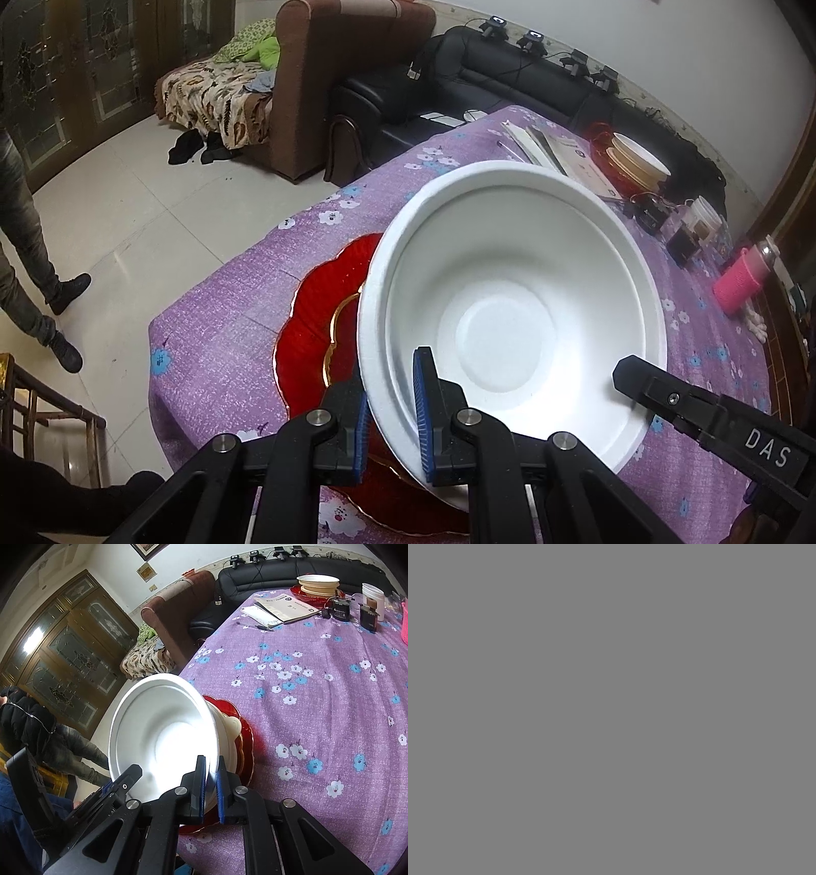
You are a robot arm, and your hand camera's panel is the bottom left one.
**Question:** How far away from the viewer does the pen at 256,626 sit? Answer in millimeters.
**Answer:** 362 mm

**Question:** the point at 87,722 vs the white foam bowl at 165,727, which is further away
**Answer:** the point at 87,722

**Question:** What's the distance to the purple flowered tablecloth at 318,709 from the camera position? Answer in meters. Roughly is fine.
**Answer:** 0.19 m

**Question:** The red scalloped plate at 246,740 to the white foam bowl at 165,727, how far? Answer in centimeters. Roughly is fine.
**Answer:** 10 cm

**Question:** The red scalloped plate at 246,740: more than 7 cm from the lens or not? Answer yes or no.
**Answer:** yes

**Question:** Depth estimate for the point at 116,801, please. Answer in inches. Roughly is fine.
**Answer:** 4 in

